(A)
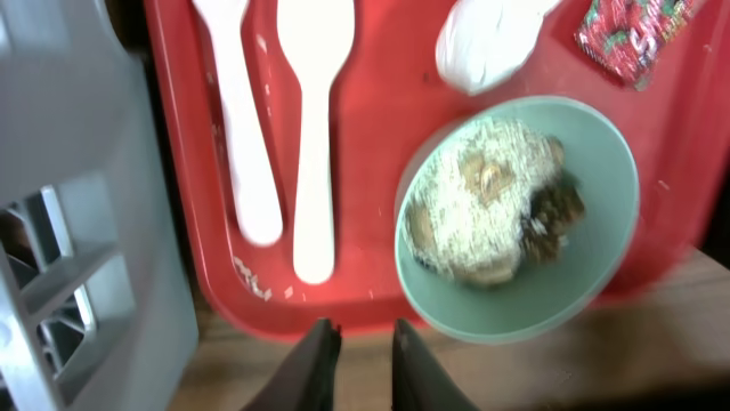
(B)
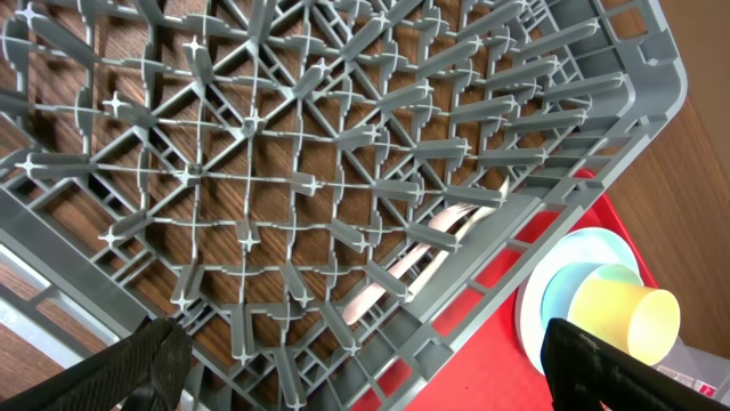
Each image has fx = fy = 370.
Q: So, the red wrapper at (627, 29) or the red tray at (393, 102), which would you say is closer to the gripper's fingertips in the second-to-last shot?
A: The red tray
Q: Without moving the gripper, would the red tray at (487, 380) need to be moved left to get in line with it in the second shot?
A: Yep
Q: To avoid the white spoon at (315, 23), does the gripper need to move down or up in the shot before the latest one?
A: Down
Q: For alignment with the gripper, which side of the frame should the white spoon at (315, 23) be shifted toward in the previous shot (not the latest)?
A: Right
